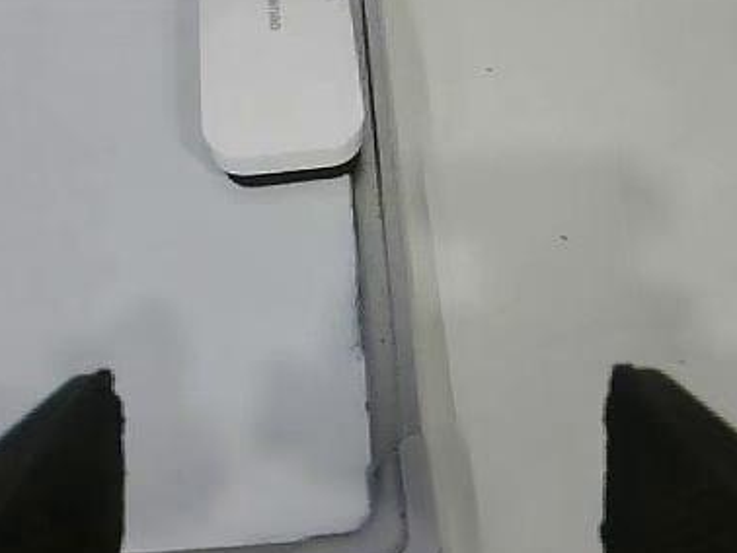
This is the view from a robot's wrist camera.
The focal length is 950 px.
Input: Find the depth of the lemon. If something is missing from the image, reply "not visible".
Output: not visible
Input: Please report the distance between the lens and the surface at 702,10.
Output: Approx. 437 millimeters
Input: How much is the distance from the surface at 365,12 to the surface at 94,45?
Output: Approx. 122 millimeters
Input: Find the white rounded-rectangular plastic eraser. Give the pixel, then the depth in mm. If something is missing from the image, reply "not visible".
Output: 279,49, 391 millimeters
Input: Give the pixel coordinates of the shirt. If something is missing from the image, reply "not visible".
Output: not visible
